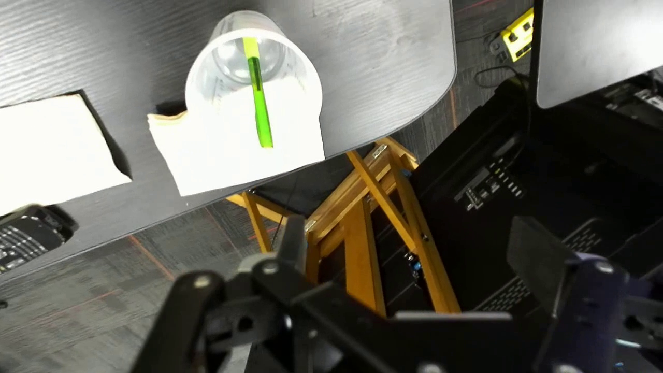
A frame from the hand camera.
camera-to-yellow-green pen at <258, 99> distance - 29.8 centimeters
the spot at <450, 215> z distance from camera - 103.1 centimeters
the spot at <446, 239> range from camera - 98.8 centimeters
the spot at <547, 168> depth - 85.5 centimeters
